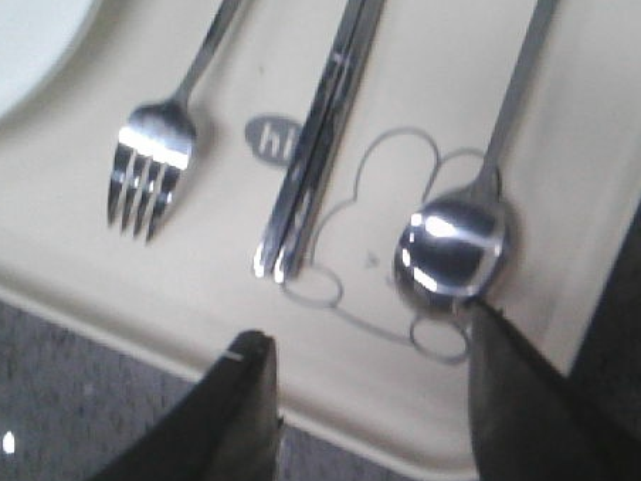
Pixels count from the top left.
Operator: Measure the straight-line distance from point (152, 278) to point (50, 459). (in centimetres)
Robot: 6.9 cm
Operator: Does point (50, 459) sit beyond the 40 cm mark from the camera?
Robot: no
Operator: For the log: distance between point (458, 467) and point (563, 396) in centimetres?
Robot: 15.1 cm
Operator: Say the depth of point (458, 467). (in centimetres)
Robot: 22.9 cm
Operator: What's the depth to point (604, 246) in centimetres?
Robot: 21.9 cm
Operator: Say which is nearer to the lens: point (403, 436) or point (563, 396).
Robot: point (563, 396)
